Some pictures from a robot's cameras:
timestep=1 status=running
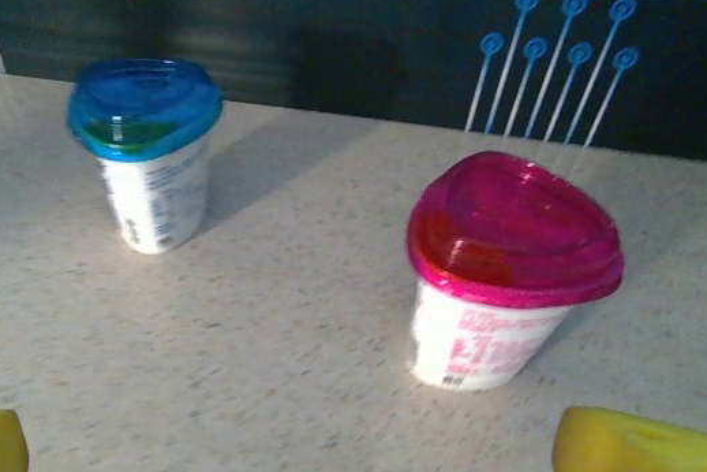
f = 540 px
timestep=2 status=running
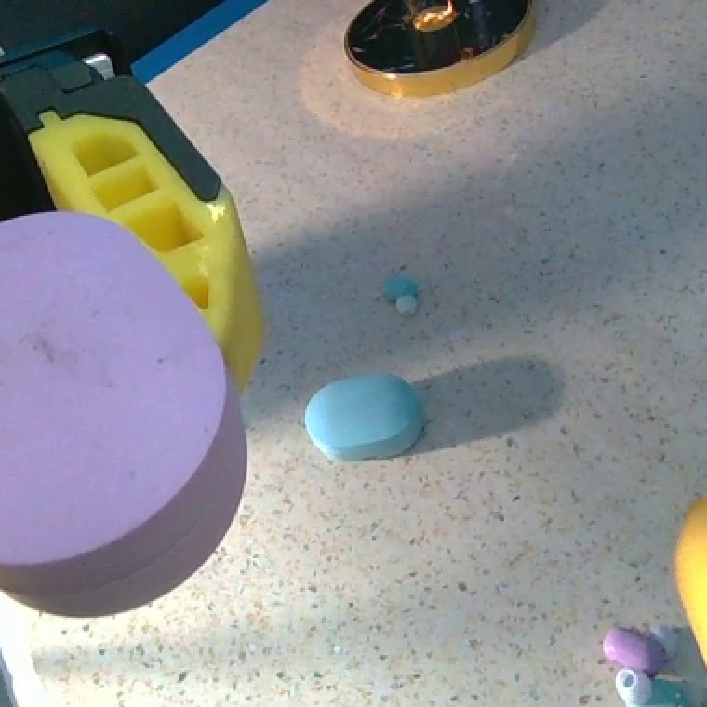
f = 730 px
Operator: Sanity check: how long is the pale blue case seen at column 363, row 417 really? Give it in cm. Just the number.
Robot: 6.1
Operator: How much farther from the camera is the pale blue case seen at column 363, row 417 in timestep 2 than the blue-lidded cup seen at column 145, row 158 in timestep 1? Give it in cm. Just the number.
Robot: 6.1
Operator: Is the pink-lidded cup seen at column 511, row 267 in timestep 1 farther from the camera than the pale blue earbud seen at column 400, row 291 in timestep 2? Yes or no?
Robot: no
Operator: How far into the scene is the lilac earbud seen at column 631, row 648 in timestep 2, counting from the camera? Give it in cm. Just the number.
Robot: 27.6
